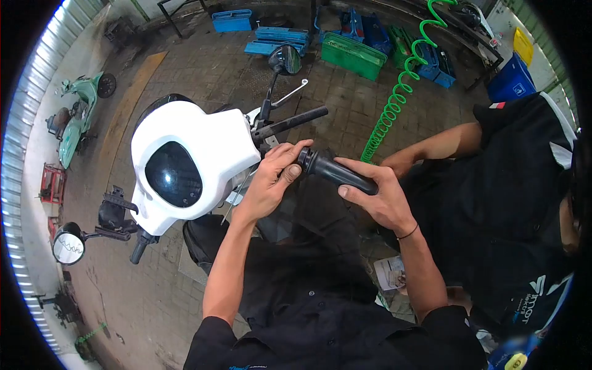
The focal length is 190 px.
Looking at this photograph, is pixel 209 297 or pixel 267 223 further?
pixel 267 223

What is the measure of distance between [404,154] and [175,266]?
177.1 cm

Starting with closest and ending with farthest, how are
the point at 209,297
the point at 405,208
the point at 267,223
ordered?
the point at 405,208 → the point at 209,297 → the point at 267,223

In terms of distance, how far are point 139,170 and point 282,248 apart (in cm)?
41.0

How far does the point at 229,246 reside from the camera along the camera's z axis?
313 millimetres

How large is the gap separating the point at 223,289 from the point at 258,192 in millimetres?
200

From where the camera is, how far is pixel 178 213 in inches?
13.26

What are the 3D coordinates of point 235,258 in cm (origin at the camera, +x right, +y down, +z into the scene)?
(-10.9, 13.7, 31.7)

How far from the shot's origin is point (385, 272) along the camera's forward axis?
2.037ft

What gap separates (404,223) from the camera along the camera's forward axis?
25.4 centimetres

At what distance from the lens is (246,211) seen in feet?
1.013

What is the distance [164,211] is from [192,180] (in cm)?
10.0

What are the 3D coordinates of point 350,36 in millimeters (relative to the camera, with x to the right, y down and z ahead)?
(495, -1318, 1284)

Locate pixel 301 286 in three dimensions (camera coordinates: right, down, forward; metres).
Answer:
(0.015, 0.248, 0.410)

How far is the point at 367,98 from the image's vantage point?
140.2 cm

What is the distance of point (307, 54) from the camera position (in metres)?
1.585

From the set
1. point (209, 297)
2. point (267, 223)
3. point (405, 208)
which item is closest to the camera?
point (405, 208)

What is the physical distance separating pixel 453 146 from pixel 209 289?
0.640 m

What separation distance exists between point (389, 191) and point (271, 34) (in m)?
1.914

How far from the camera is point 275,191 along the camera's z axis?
29.5cm

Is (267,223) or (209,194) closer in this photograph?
(209,194)

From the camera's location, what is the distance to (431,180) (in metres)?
0.424
